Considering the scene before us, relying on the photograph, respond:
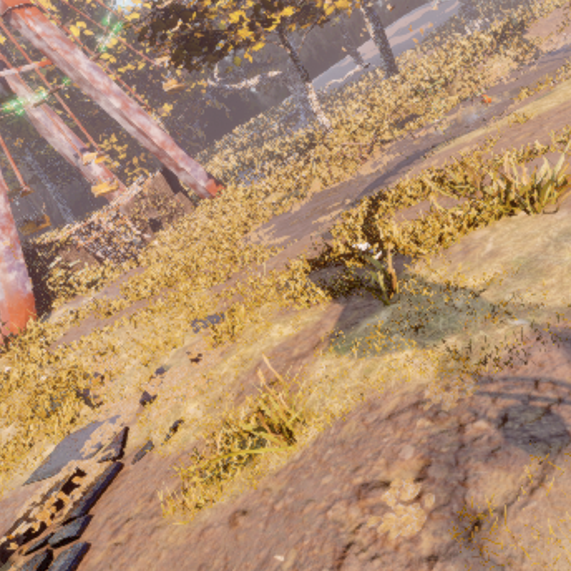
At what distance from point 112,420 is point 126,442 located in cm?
143

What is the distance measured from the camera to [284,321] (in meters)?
11.1

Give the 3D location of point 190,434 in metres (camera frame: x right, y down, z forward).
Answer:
(-1.60, 2.45, 9.46)

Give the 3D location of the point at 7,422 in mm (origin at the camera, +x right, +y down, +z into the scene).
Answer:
(-7092, 3391, 14356)

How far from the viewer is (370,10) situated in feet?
137

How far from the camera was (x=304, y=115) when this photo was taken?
7529 cm

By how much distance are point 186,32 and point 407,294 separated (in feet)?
78.2

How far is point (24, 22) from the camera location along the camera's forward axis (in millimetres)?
28239

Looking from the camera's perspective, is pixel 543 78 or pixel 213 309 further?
pixel 543 78

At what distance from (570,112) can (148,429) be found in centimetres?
1371

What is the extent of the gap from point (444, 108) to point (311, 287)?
840 inches

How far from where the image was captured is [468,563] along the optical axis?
4467 mm

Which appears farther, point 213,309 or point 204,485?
point 213,309

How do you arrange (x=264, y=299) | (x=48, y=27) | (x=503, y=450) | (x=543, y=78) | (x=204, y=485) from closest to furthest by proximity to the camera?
(x=503, y=450), (x=204, y=485), (x=264, y=299), (x=543, y=78), (x=48, y=27)

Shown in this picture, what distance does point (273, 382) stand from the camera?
883 cm

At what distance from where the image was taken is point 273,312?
11.9 metres

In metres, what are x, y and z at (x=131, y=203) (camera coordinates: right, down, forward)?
(-9.64, -5.32, 33.32)

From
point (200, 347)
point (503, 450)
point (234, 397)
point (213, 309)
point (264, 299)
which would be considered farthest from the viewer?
point (213, 309)

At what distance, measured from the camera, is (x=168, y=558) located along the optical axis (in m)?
6.93

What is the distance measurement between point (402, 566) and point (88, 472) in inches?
273

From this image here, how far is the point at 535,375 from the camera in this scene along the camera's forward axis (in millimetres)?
5878

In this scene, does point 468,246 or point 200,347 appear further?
point 200,347

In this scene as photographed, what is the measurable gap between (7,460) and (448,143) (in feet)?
56.8
